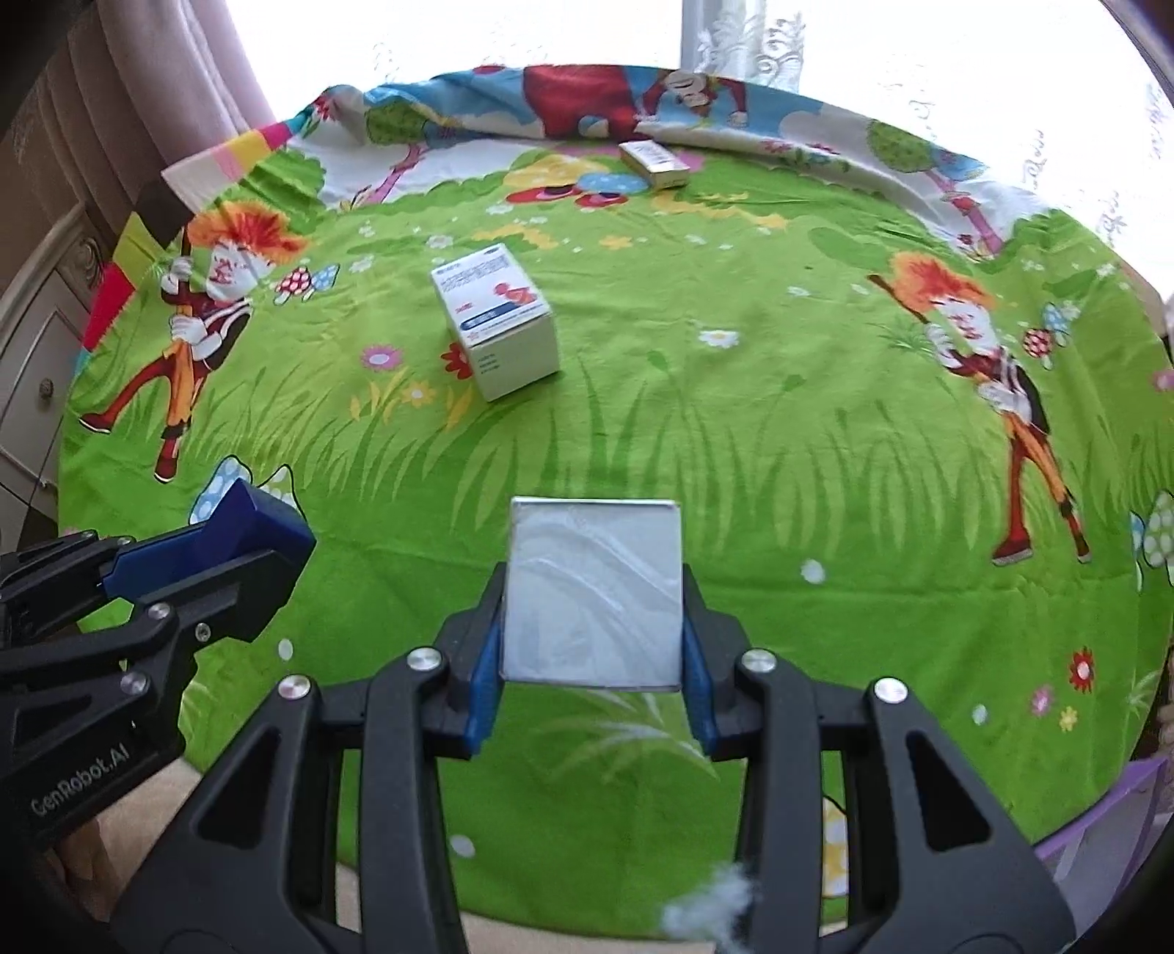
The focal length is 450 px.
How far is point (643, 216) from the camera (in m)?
0.29
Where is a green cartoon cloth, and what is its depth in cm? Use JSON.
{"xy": [882, 372], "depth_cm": 21.4}
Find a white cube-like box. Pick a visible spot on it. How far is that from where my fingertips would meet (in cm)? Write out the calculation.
Where the fingertips would meet: pixel (598, 581), depth: about 12.9 cm
White cube-like box: pixel (593, 581), depth: about 9.6 cm
Forward = object depth - fingertip depth = 9.6 - 12.9 = -3.3 cm
Right of the fingertips: about -0.1 cm
Down from the fingertips: about -0.9 cm
Total distance = sqrt(forward^2 + right^2 + down^2) = sqrt((-3.3)^2 + (-0.1)^2 + (-0.9)^2) = 3.4 cm
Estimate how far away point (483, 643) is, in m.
0.08
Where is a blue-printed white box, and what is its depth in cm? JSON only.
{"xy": [499, 316], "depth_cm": 18.5}
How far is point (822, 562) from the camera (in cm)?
16.7
